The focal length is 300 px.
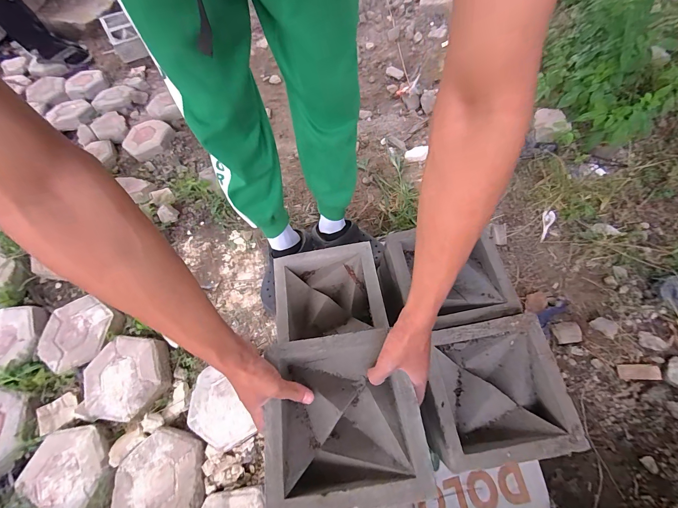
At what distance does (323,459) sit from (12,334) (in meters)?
1.008

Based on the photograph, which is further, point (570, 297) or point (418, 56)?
point (418, 56)

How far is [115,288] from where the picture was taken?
25.6 cm

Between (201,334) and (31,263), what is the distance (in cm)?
101.4

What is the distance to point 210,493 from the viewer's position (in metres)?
0.637

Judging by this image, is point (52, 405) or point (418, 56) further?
point (418, 56)

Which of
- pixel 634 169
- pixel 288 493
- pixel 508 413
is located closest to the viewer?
pixel 288 493

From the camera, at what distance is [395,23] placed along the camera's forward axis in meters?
1.672

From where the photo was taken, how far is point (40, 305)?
92.2cm

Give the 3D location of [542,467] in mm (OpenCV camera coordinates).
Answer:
(425, 445, 629)

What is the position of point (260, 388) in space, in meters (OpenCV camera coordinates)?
(-0.096, 0.166, 0.370)

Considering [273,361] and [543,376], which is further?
[543,376]

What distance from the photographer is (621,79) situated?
87.7 centimetres

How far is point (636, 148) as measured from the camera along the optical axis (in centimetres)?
90.8

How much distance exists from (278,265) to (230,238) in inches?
17.51

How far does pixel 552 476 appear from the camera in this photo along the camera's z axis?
0.622 m

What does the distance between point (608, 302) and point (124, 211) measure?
1.034 m

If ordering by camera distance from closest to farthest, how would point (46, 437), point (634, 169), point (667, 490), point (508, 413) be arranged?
1. point (508, 413)
2. point (667, 490)
3. point (46, 437)
4. point (634, 169)

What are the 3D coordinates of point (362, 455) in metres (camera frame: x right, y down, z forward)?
(0.030, 0.259, 0.387)

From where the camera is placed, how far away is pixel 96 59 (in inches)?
68.42

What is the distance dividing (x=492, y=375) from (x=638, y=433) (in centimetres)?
45.7

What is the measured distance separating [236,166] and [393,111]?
98.8 centimetres

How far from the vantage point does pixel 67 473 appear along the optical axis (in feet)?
2.183
